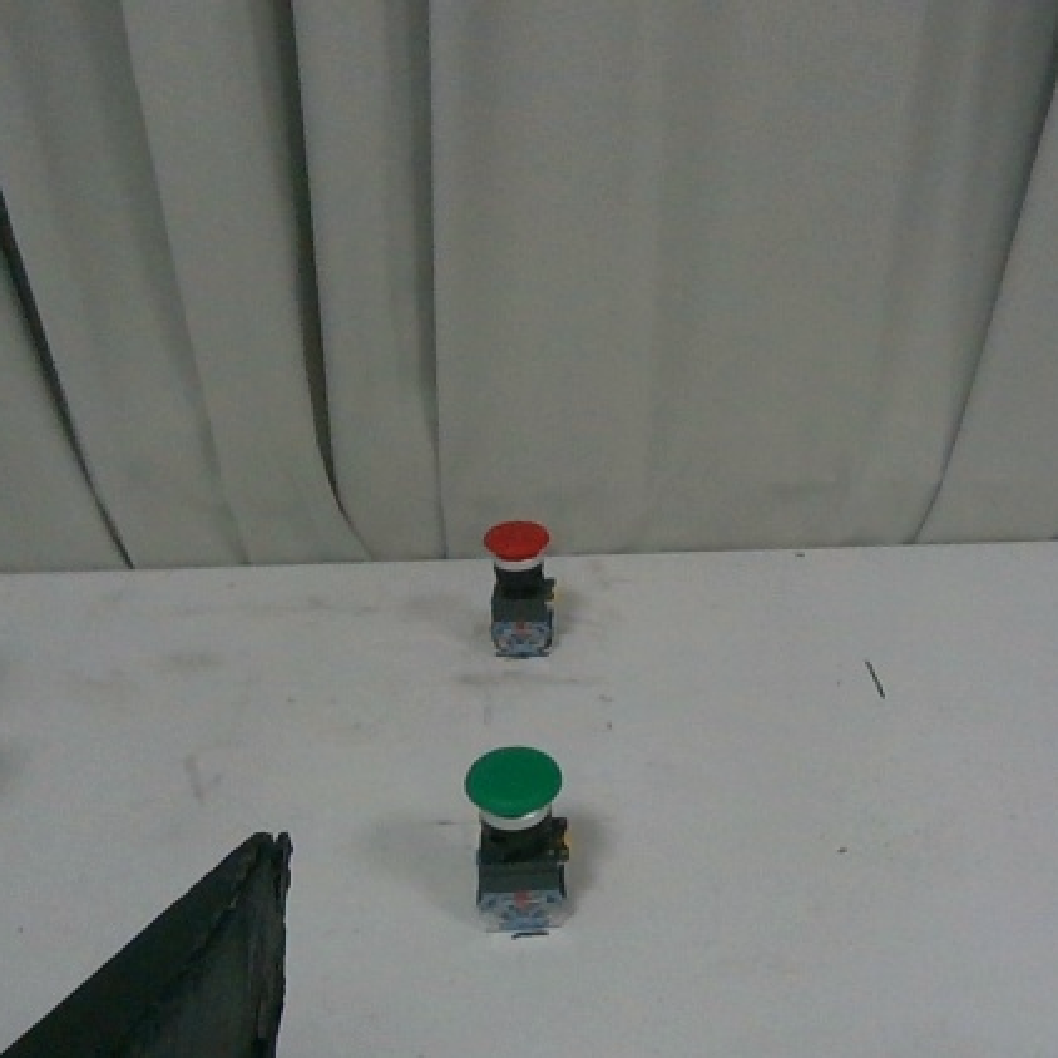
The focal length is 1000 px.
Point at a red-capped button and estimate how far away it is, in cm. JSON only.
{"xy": [512, 540], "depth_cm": 57.7}
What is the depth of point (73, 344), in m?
0.60
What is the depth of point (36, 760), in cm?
53.5
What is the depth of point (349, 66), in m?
0.51
